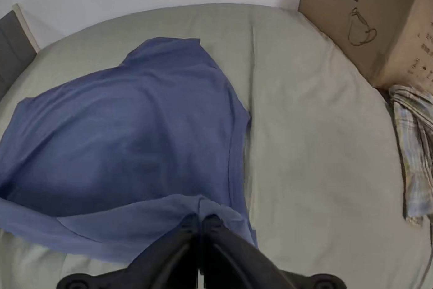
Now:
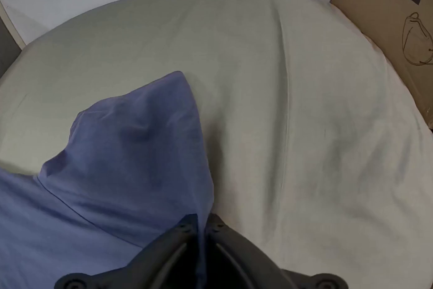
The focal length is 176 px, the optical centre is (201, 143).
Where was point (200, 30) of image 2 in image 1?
[204, 37]
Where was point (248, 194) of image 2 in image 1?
[238, 102]
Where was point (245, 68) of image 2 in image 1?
[232, 56]
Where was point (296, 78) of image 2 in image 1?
[260, 59]
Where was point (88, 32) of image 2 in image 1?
[117, 37]
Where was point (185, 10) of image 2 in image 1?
[190, 24]
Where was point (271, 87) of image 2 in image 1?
[246, 63]
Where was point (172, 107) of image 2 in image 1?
[197, 72]
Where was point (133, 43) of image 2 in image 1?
hidden
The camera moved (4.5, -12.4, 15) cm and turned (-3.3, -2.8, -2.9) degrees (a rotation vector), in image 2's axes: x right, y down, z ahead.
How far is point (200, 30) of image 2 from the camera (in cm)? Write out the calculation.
Match in image 1: (204, 37)
Lens distortion: too large to triangulate
Depth ≈ 26.1 cm
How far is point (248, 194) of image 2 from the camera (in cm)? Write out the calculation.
Match in image 1: (238, 102)
Lens distortion: small
With the camera's turn undone = (238, 102) rotated by (3.3, 2.8, 2.9) degrees = (250, 93)
Parallax in y = 93 - 194 = -101 px
Pixels from centre = 93 - 143 = -50 px
Depth = (focal length × move down - pixels from centre × move ahead) / parallax = (176 × (-12.4) - (-50) × 15) / (-101) = (-2182.4 - (-750)) / (-101) = -1432.4 / (-101) = 14.2 cm
